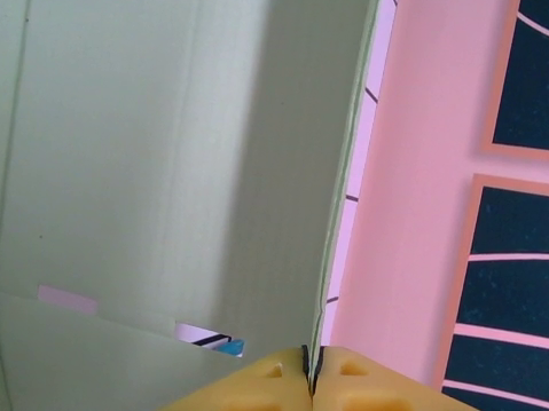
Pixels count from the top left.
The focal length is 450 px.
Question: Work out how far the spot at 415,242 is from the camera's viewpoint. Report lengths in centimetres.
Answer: 46

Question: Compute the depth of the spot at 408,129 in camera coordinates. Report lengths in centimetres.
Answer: 47

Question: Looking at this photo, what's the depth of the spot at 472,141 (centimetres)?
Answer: 44

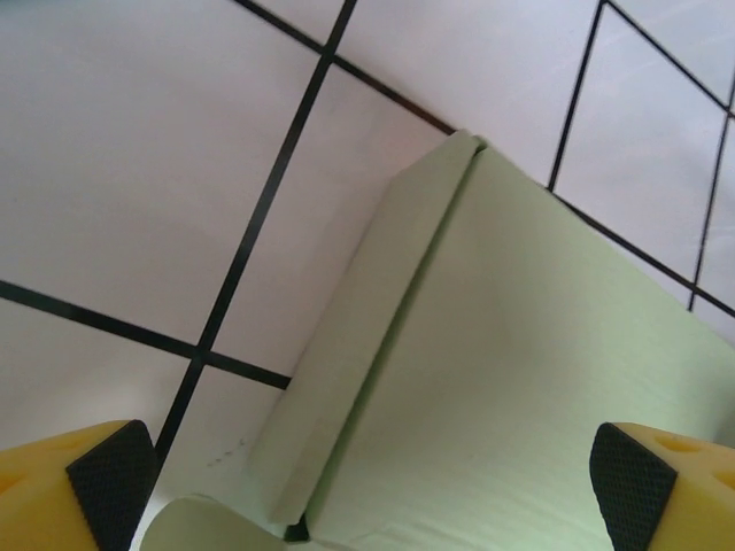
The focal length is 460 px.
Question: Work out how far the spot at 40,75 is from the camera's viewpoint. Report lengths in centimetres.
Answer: 11

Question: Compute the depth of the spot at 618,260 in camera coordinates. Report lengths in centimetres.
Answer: 13

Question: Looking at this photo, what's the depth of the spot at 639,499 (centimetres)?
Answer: 8

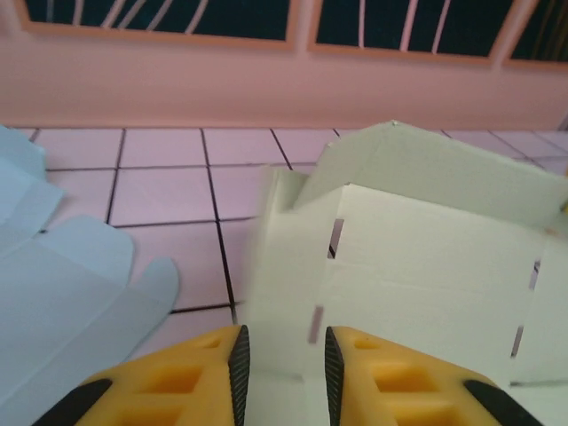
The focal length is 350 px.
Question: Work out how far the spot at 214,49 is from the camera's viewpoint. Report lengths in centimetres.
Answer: 46

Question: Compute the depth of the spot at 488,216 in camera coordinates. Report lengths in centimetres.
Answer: 20

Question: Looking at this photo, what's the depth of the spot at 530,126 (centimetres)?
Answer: 69

